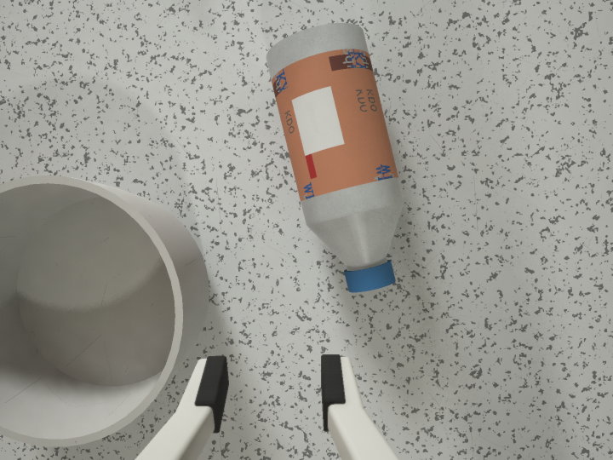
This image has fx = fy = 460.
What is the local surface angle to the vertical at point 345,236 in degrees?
approx. 52 degrees
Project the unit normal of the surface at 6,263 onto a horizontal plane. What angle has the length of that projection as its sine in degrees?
approx. 84 degrees
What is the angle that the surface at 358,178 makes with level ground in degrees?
approx. 11 degrees
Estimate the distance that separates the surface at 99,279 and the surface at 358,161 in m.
approx. 0.202 metres
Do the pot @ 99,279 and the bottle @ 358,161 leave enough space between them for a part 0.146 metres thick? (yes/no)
no
